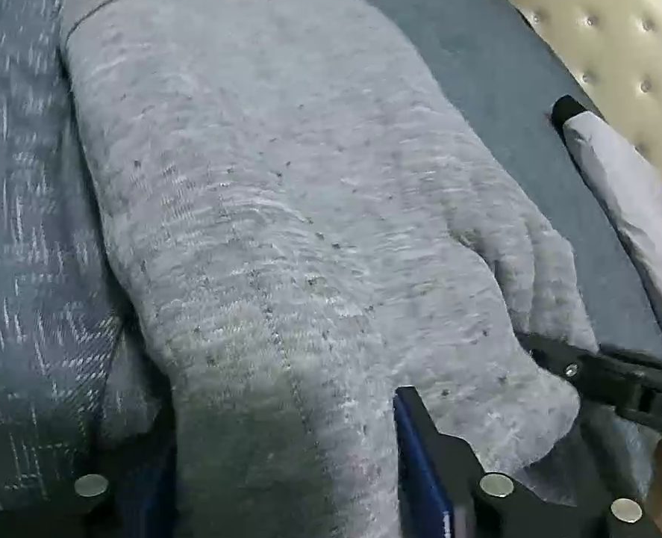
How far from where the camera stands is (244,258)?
101 millimetres

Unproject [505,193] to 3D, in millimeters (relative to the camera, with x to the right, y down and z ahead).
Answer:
(79, -34, 195)

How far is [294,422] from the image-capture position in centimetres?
8.8

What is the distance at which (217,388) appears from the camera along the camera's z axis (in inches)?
3.54

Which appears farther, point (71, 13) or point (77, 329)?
point (71, 13)

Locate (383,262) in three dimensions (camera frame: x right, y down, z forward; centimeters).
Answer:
(1.8, -0.2, 15.8)

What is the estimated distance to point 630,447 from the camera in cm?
27.9

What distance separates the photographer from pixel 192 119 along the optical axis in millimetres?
121

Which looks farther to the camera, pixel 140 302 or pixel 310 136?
pixel 310 136

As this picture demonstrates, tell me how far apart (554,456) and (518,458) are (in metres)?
0.113

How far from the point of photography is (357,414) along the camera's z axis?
0.092m

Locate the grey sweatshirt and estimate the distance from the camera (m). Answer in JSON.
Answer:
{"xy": [290, 227], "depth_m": 0.112}

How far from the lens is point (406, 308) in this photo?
15.1cm

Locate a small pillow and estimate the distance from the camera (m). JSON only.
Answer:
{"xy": [625, 219], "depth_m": 0.508}

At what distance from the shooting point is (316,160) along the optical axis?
0.546ft

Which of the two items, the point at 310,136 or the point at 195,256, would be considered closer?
the point at 195,256

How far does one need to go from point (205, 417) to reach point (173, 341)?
1.8 cm

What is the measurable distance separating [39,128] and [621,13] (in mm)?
1079

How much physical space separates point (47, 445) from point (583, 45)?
3.639 ft
